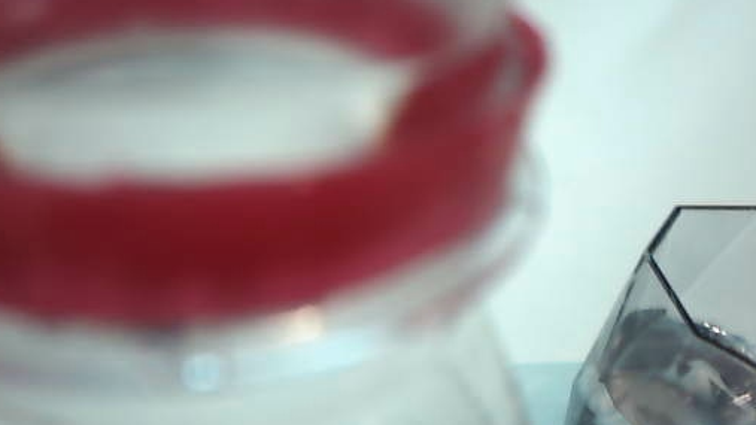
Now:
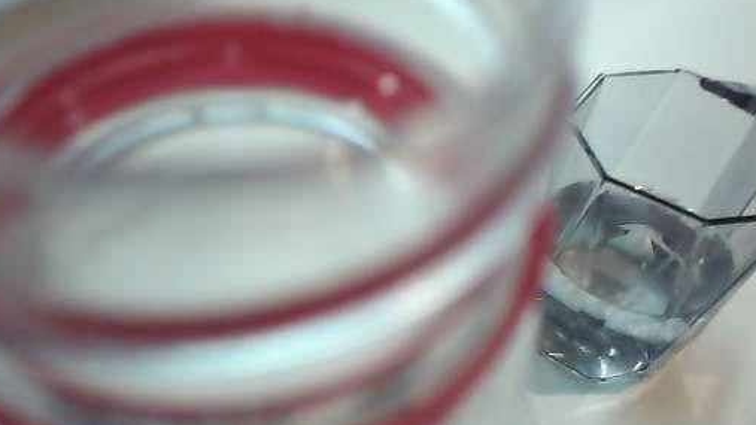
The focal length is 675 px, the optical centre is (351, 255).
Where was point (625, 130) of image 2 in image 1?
[694, 262]
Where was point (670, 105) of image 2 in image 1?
[746, 241]
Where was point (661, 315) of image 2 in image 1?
out of view
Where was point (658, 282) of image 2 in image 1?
out of view
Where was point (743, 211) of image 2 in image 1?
out of view
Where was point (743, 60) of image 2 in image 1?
out of view
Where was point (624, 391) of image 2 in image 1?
out of view
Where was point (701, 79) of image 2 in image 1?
out of view
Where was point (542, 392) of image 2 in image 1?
out of view
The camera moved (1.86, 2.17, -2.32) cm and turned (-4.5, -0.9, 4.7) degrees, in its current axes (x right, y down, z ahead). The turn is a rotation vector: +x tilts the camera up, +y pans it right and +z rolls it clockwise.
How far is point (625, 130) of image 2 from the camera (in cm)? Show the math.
Same point in image 1: (694, 262)
Lens distortion: small
Without the rotation = (694, 262) rotated by (4.5, 0.9, -4.7) degrees = (706, 180)
Parallax in x = 706 − 625 = 81 px
Pixels from centre = 706 − 351 = 355 px
Depth = (focal length × move right − pixels from centre × move ahead) ÷ parallax = (675 × 1.86 − 355 × (-2.32)) ÷ 81 = (1255.5 − (-823.6)) ÷ 81 = 2079.1 ÷ 81 = 25.7 cm
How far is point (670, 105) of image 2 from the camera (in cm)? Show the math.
Same point in image 1: (746, 241)
Lens distortion: small
Without the rotation = (746, 241) rotated by (4.5, 0.9, -4.7) degrees = (758, 154)
Parallax in x = 758 − 670 = 88 px
Pixels from centre = 758 − 351 = 407 px
Depth = (focal length × move right − pixels from centre × move ahead) ÷ parallax = (675 × 1.86 − 407 × (-2.32)) ÷ 88 = (1255.5 − (-944.24)) ÷ 88 = 2199.74 ÷ 88 = 25.0 cm
